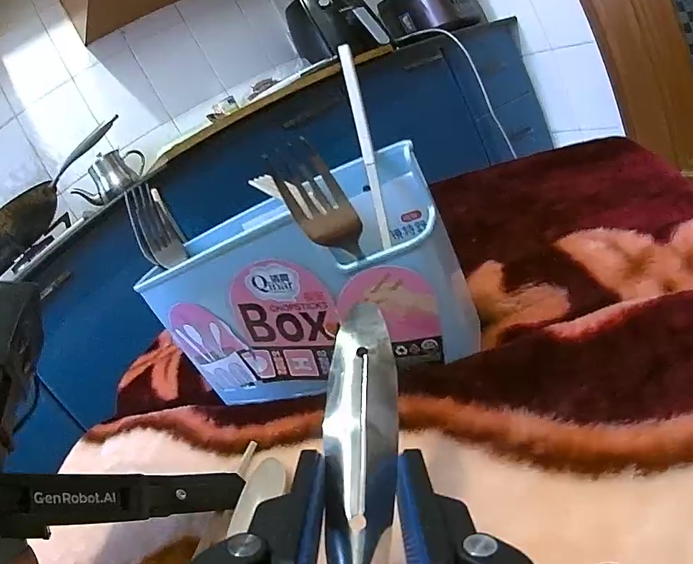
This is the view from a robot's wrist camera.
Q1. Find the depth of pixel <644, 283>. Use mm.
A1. around 210 mm

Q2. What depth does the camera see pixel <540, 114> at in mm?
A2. around 1353 mm

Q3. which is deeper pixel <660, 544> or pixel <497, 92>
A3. pixel <497, 92>

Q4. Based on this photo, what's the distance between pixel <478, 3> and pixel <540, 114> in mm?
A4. around 449 mm

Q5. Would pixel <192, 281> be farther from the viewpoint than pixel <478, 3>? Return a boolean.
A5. false

